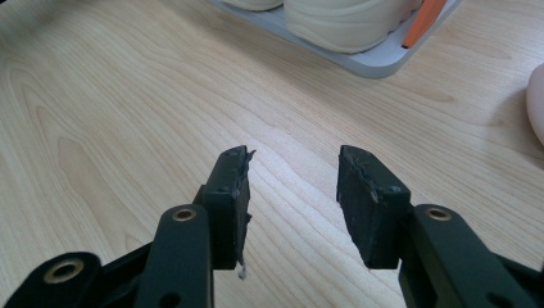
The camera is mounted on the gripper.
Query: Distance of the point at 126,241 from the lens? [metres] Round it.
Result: 0.19
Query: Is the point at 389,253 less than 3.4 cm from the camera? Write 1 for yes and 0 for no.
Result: 0
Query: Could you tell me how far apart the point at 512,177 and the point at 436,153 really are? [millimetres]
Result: 42
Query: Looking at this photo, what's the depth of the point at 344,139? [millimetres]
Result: 195
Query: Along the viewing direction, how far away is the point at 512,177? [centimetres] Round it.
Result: 16
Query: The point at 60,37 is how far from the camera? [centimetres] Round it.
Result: 33
